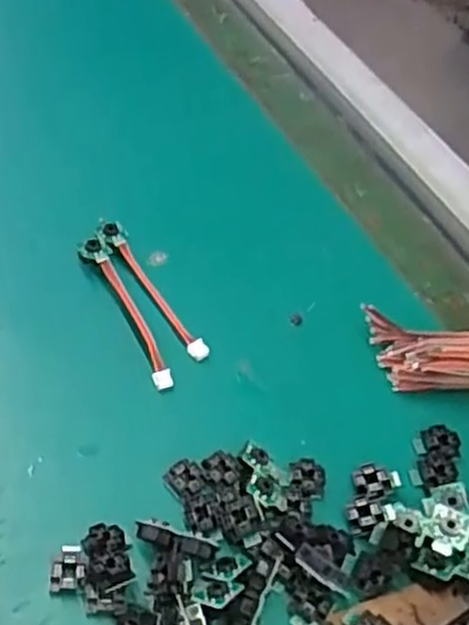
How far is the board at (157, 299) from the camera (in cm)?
37.0
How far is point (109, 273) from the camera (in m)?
0.353
